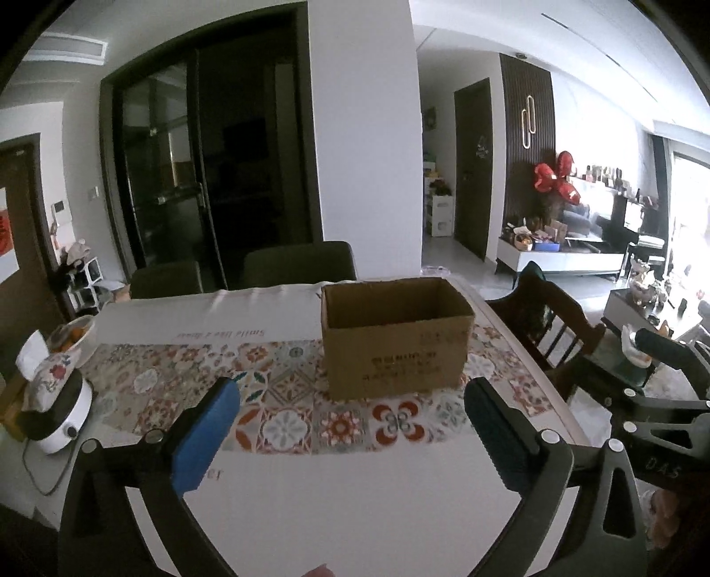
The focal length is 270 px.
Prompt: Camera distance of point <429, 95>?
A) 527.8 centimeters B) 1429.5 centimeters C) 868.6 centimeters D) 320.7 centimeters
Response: D)

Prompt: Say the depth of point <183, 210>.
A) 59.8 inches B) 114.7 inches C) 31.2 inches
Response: A)

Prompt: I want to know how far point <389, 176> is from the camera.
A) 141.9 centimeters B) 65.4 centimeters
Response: A)

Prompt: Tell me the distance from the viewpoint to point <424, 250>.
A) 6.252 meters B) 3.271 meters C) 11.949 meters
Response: B)

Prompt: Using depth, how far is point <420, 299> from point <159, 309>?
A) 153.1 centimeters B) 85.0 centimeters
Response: B)

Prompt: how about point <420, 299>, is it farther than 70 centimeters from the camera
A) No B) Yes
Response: A)

